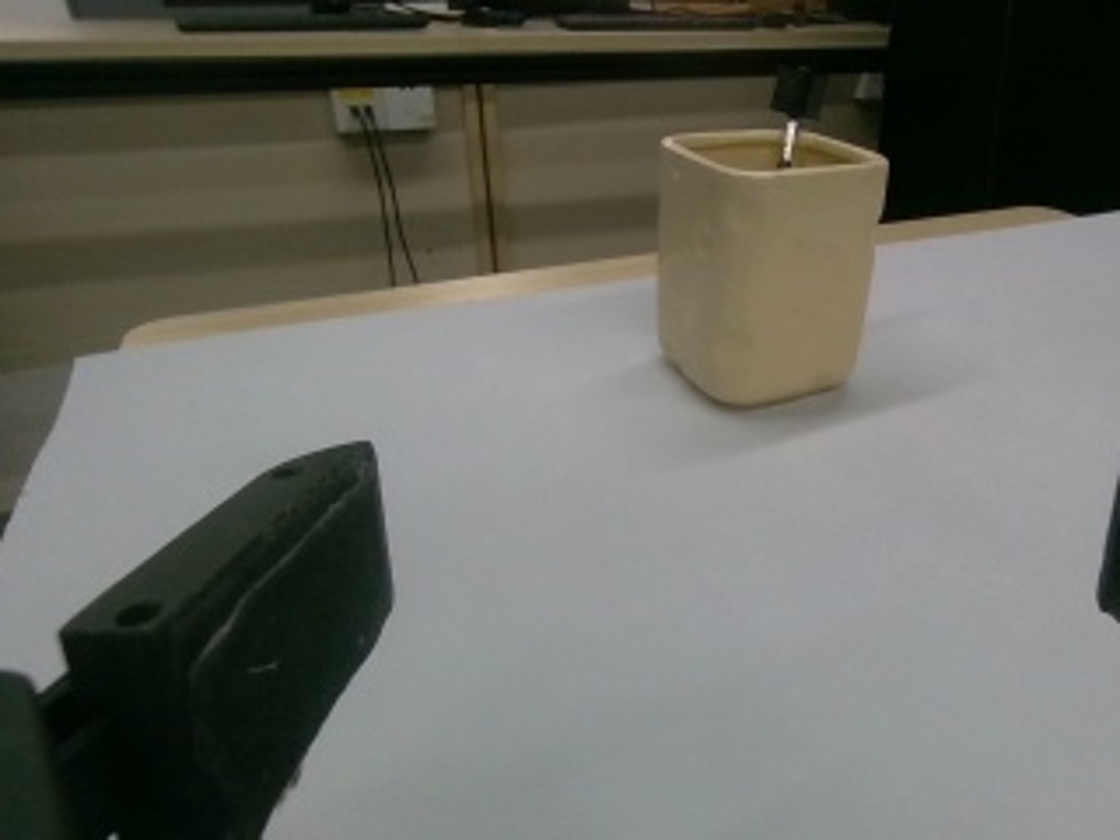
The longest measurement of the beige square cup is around 135 mm.
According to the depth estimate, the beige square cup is 302 mm from the camera.
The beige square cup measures 95 mm across.
